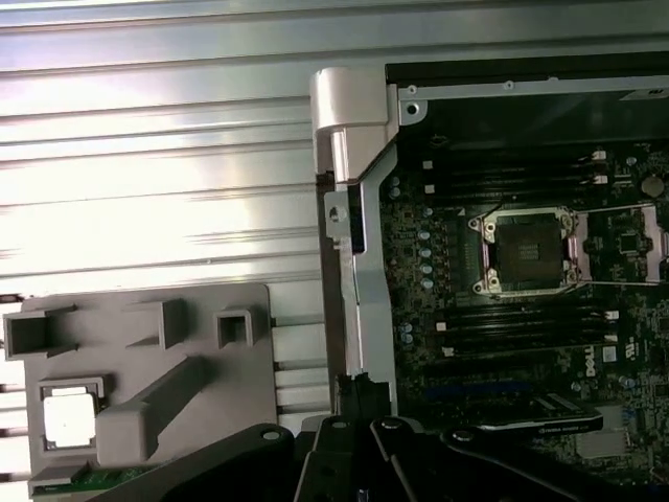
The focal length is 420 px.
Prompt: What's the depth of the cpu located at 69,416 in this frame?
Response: 34.7 cm.

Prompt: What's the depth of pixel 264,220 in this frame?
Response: 37.3 cm.

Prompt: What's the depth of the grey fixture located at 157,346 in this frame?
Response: 35.3 cm.

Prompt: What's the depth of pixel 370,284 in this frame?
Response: 21.3 cm.

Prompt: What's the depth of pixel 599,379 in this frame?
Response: 36.2 cm.

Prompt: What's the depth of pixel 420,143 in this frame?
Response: 33.0 cm.

